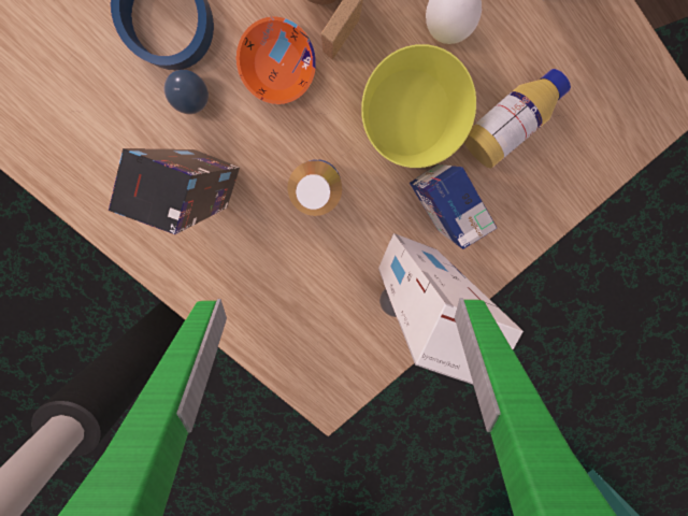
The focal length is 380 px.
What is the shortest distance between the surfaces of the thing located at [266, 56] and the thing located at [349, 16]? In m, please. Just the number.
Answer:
0.01
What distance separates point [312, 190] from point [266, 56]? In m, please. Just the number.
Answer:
0.18
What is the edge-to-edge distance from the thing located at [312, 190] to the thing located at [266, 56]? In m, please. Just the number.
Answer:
0.06
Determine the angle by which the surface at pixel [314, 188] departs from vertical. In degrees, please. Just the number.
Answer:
90
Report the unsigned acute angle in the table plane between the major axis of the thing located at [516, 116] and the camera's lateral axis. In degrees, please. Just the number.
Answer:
42
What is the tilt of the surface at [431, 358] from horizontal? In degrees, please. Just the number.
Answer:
0
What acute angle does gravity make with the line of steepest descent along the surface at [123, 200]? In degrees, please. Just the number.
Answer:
90
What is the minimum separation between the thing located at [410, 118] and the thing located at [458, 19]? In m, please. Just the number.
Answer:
0.02
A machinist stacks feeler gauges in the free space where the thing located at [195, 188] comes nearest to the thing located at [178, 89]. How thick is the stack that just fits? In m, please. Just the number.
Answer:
0.04
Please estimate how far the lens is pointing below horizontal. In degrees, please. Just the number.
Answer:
74
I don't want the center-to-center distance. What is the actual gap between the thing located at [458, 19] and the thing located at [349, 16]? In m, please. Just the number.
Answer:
0.07
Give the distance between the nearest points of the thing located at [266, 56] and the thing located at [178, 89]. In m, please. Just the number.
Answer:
0.04
